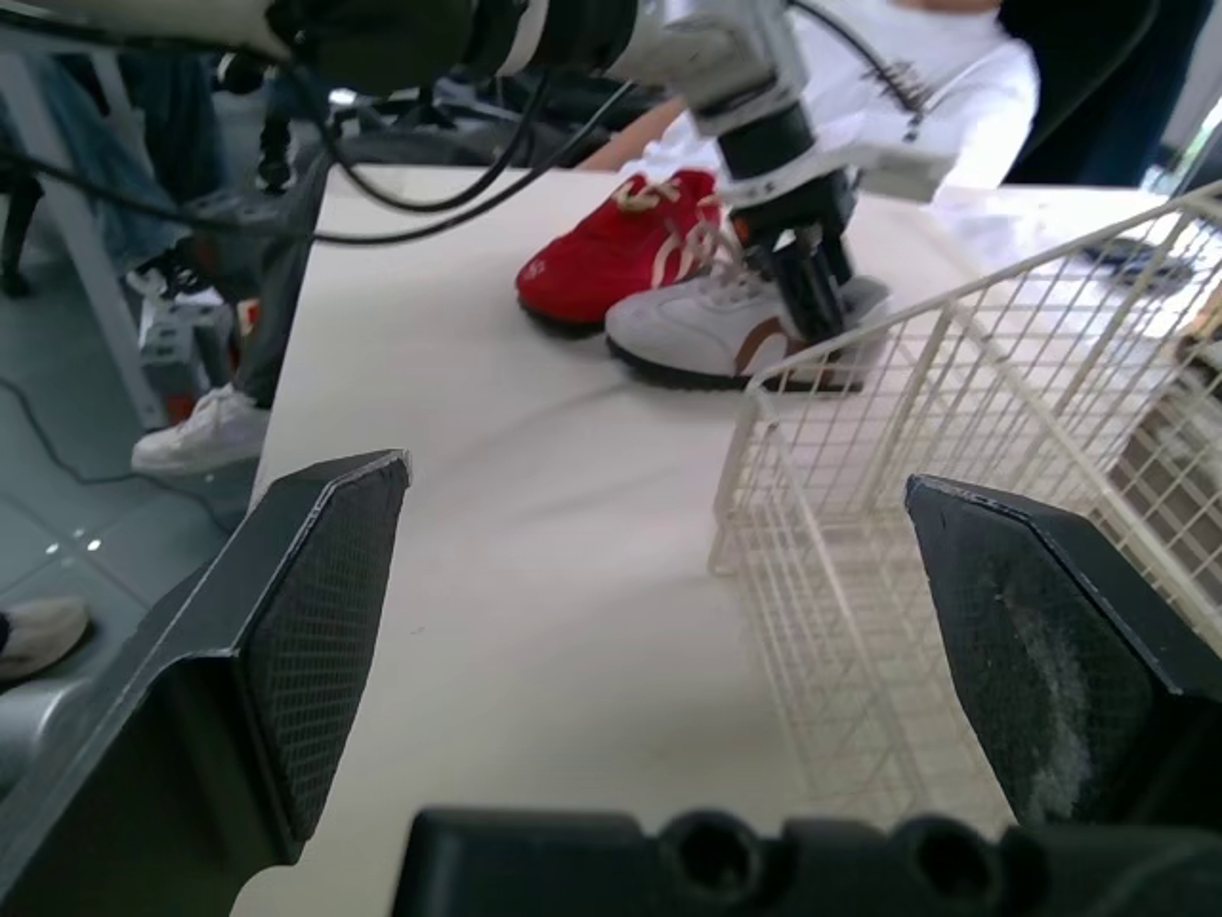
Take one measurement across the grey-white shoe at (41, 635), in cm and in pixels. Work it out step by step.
Actual size ≈ 9.3 cm
Endpoints: (35, 600), (48, 666)
Size in pixels = √((48 - 35)² + (666 - 600)²) = 67 px
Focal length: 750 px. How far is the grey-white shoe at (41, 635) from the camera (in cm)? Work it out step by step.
Depth = focal length · actual size / size in pixels = 750 · 9.3 / 67 = 104.1 cm
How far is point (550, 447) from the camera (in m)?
0.372
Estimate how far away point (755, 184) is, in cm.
35.8
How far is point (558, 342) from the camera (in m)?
0.444
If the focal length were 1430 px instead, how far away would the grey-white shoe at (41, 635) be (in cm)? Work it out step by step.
Depth = focal length · actual size / size in pixels = 1430 · 9.3 / 67 = 198.5 cm
